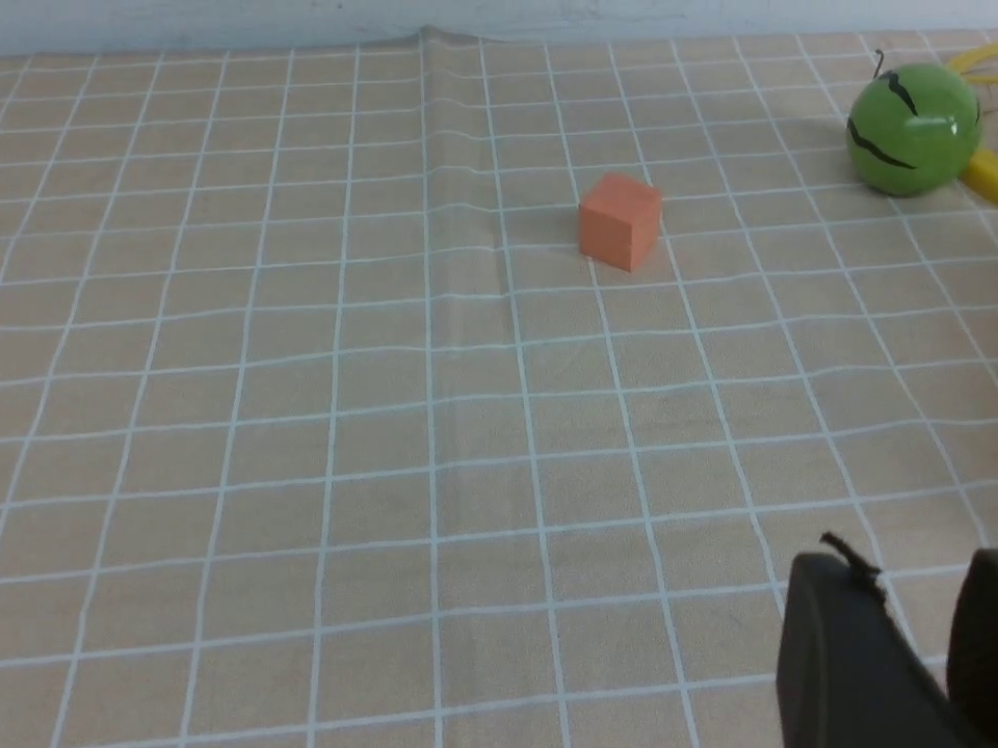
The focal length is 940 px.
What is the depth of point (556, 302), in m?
0.513
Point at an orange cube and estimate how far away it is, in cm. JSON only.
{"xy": [621, 221], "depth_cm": 50.6}
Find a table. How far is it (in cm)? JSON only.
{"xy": [182, 469], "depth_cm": 43.9}
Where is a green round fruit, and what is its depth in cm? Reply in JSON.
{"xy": [912, 130], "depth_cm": 53.6}
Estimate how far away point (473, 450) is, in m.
0.444
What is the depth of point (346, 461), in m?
0.440
